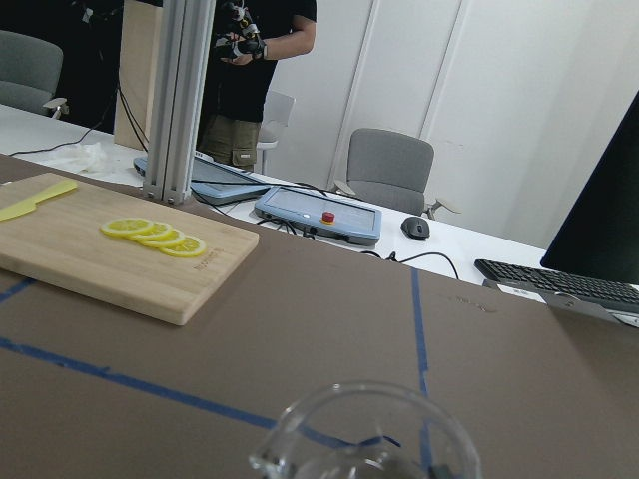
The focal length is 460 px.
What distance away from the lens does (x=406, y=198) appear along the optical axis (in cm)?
220.9

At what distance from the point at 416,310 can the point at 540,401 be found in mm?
173

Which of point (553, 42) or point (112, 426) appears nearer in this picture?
point (112, 426)

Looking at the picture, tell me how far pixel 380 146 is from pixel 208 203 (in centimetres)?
128.2

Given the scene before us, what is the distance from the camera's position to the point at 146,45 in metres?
1.263

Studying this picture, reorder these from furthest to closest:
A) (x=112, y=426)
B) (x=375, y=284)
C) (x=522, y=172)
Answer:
(x=522, y=172) > (x=375, y=284) > (x=112, y=426)

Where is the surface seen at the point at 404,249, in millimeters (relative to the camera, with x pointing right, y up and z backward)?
(198, -28, -1087)

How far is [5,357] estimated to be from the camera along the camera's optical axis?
0.352m

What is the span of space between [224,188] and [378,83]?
63.33 inches

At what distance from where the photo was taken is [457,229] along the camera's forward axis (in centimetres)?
135.4

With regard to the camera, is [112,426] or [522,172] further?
[522,172]

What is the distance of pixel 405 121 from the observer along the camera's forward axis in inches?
97.99

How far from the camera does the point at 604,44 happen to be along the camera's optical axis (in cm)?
225.0

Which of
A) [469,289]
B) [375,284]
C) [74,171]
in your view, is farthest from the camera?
[74,171]

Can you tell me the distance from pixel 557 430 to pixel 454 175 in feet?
7.382

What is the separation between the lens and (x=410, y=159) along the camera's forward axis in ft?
7.240

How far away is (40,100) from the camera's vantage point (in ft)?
7.871

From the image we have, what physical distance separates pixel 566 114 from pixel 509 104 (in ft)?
0.958

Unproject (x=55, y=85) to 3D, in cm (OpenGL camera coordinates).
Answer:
(-140.4, 80.9, -243.7)

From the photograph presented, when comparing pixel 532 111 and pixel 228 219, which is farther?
pixel 532 111

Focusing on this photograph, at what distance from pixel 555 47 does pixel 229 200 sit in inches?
79.55

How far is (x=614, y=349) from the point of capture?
2.021 ft

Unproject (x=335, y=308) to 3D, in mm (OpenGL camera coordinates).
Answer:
(18, -84, -544)
